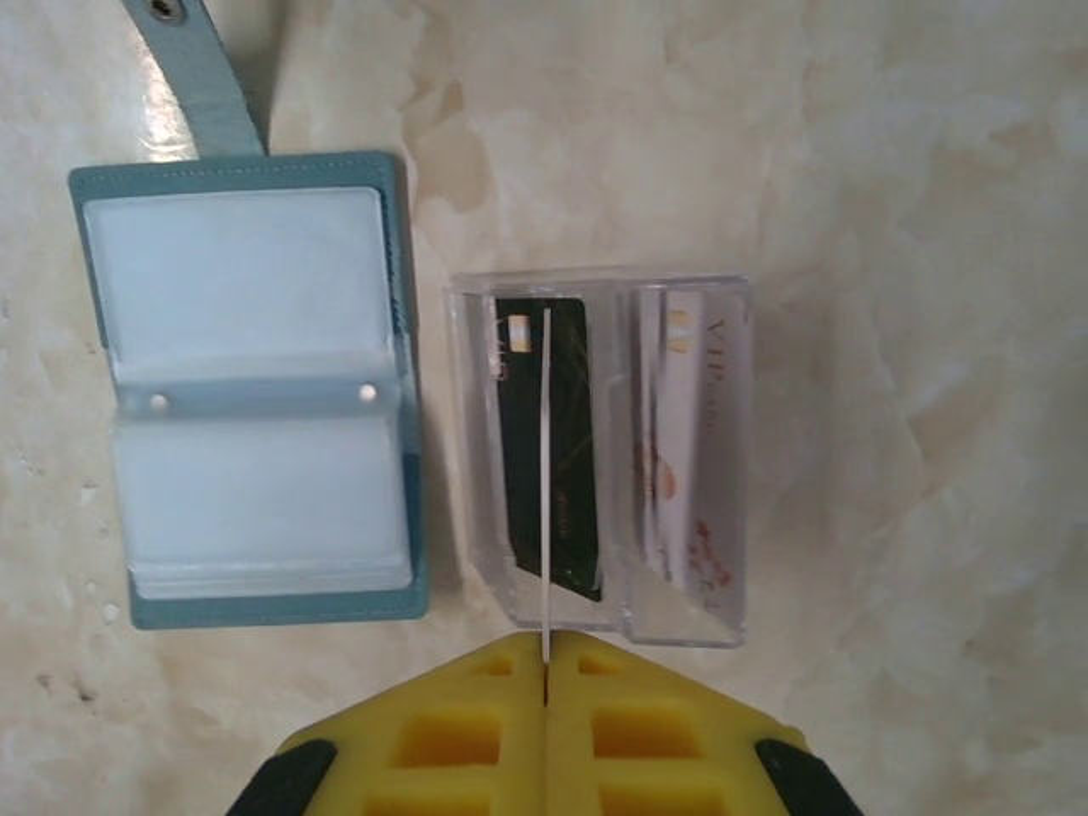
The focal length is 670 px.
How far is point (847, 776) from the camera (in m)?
0.272
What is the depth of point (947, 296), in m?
0.225
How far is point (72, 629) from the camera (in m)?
0.254
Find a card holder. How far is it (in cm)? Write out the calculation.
Location: (250, 272)
Edges: (233, 157), (269, 623)
Size in pixels = sqrt((269 - 233)**2 + (623 - 157)**2) = 467 px
Physical size ~ 15.5 cm
Depth = focal length * physical size / size in pixels = 670 * 15.5 / 467 = 22.2 cm
